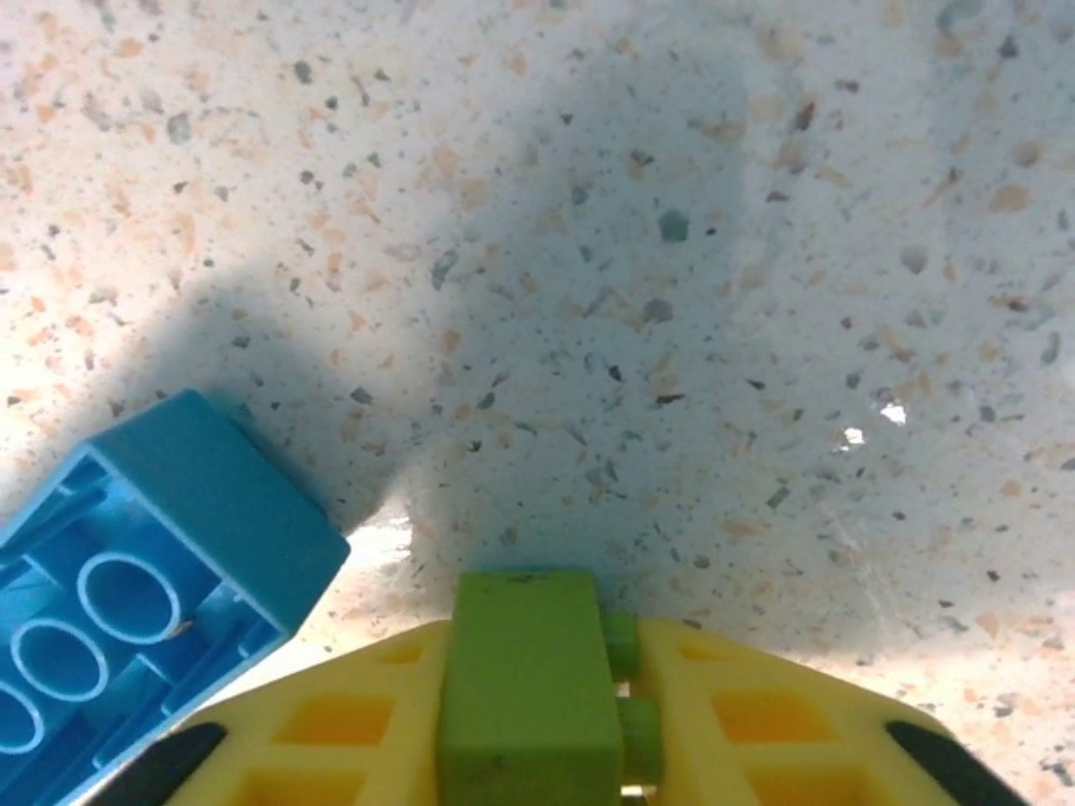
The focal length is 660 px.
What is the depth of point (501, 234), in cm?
8.0
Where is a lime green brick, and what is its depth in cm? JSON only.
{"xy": [531, 737], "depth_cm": 6.8}
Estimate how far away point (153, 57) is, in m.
0.08
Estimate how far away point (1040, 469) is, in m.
0.08
